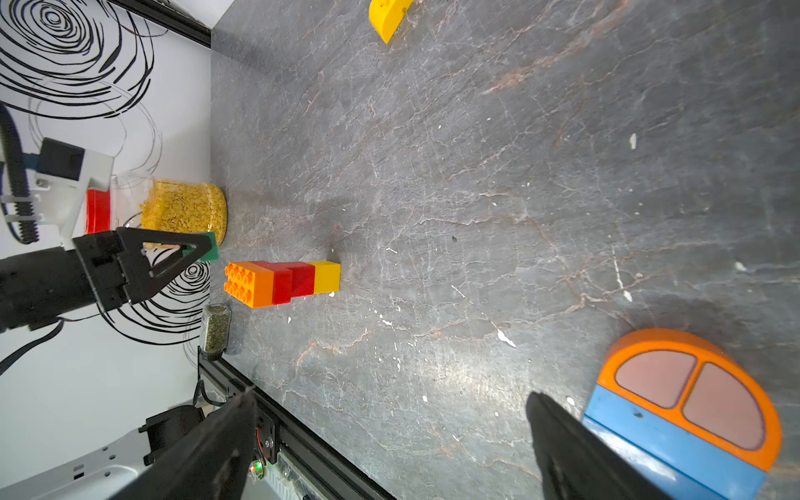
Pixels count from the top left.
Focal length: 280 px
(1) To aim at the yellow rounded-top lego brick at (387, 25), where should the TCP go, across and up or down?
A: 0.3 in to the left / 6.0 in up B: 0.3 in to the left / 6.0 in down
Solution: A
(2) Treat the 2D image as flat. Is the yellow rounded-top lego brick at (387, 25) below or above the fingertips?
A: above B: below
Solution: A
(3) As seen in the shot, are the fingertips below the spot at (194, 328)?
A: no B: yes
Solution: B
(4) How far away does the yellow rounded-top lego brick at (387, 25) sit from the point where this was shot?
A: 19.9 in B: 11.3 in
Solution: B
